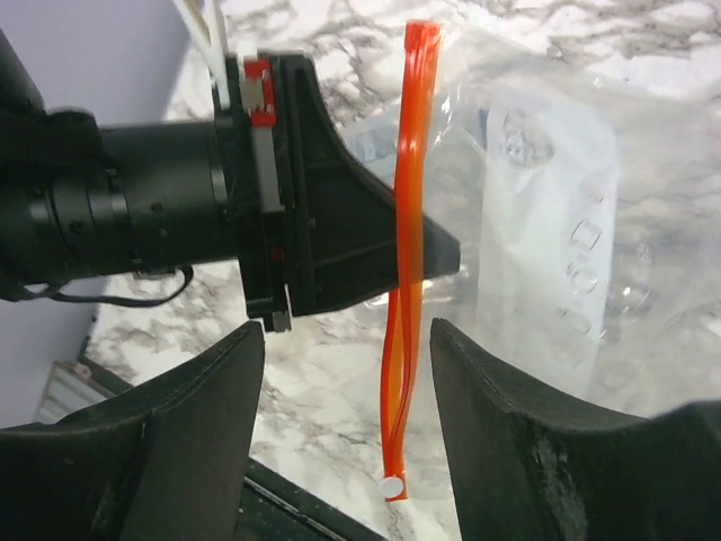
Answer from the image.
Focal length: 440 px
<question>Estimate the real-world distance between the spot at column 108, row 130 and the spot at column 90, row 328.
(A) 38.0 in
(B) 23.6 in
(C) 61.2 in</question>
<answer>B</answer>
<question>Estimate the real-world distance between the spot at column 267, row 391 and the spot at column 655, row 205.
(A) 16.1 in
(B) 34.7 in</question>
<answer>A</answer>
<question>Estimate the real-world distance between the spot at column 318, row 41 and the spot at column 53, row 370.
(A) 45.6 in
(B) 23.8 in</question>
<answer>B</answer>
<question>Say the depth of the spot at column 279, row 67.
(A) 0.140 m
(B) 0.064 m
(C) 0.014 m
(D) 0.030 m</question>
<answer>A</answer>
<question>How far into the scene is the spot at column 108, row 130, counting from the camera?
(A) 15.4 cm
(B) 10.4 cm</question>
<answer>A</answer>
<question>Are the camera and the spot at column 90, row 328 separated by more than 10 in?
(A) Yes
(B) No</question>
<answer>A</answer>
